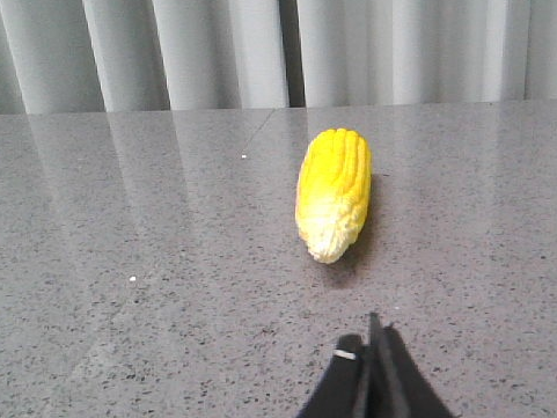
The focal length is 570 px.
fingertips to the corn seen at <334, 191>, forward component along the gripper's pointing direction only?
0.225 meters.
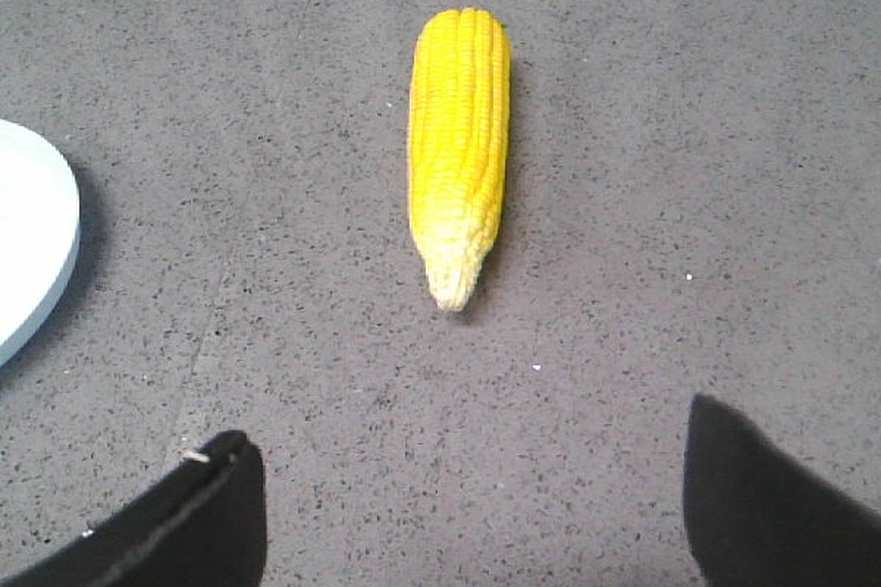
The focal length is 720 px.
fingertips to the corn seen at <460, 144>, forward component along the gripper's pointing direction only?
0.233 meters.
